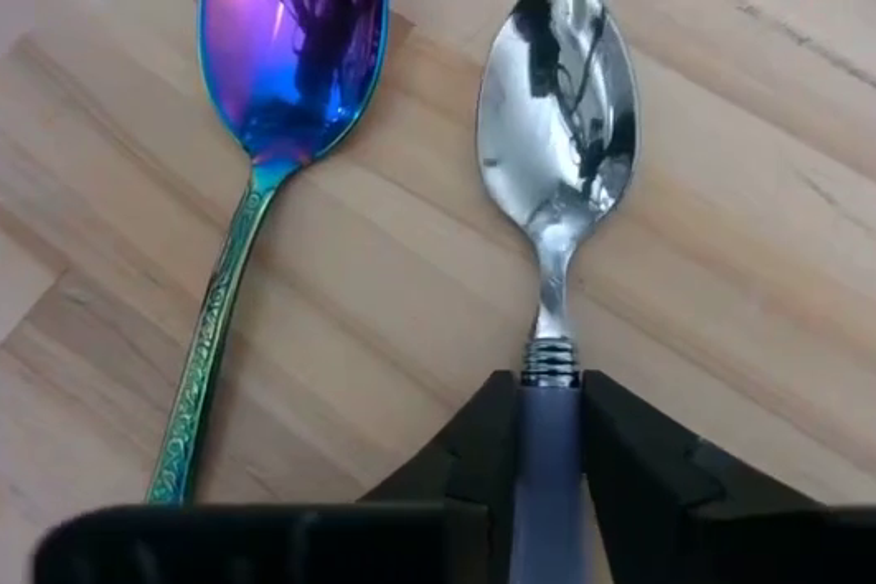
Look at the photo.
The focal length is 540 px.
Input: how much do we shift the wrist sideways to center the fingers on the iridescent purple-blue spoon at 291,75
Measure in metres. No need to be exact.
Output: 0.05 meters to the left
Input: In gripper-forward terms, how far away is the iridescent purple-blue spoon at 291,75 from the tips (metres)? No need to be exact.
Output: 0.02 meters
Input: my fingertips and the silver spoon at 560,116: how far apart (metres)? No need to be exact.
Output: 0.05 meters
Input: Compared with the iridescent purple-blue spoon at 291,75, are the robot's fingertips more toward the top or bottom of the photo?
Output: bottom
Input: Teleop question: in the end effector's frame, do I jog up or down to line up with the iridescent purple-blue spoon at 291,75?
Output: up
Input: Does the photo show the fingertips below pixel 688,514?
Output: no
